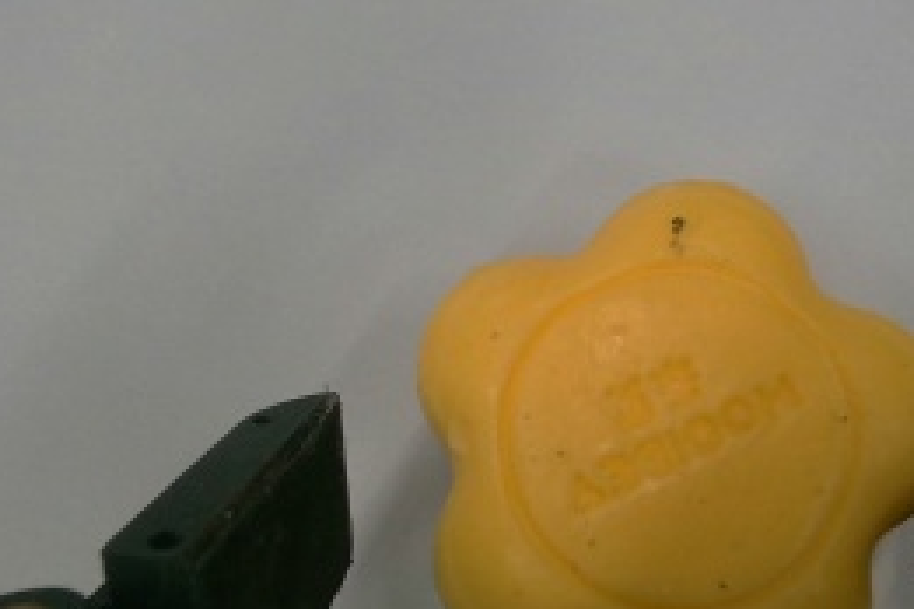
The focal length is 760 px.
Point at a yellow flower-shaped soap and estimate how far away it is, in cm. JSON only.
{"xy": [695, 418], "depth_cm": 8.4}
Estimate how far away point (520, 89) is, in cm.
13.1
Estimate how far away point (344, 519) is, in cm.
10.3
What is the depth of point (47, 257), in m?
0.13
